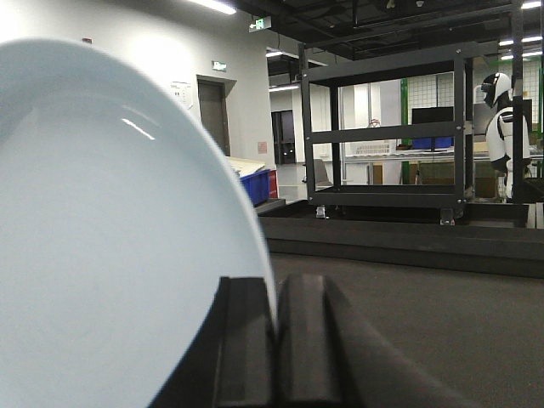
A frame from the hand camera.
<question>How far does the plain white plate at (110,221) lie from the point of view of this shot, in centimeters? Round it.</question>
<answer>approximately 15 cm</answer>
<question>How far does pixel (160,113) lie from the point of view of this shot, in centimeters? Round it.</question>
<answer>approximately 14 cm</answer>
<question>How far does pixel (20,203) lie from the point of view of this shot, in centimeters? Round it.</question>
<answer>approximately 15 cm</answer>
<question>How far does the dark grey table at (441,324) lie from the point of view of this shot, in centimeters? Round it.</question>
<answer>approximately 76 cm</answer>
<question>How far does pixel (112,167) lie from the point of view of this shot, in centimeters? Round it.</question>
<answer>approximately 15 cm</answer>
